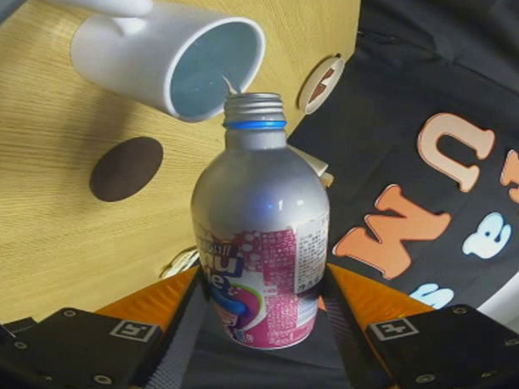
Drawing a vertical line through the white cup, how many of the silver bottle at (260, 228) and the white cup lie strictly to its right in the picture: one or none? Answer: One
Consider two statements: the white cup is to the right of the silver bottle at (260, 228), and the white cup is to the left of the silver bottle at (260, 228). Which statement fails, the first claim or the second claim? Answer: The first claim
